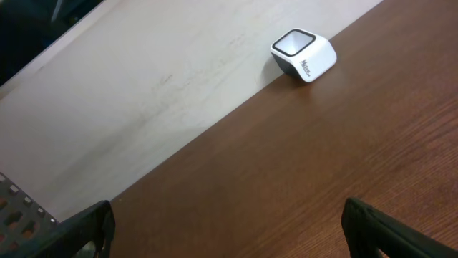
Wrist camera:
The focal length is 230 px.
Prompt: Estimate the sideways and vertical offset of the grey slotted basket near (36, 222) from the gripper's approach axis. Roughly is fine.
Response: 26 centimeters left / 17 centimeters down

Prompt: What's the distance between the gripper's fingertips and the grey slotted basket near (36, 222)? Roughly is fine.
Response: approx. 34 centimeters

